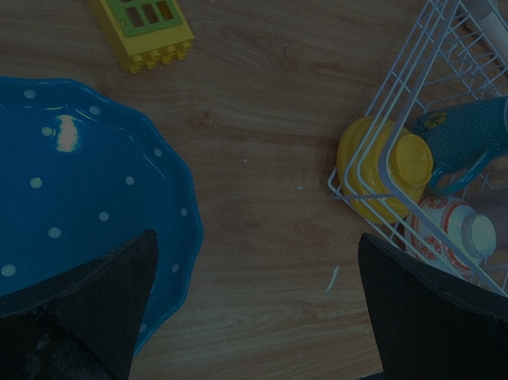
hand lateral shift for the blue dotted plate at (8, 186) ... 159 mm to the left
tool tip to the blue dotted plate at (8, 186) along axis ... 63 mm
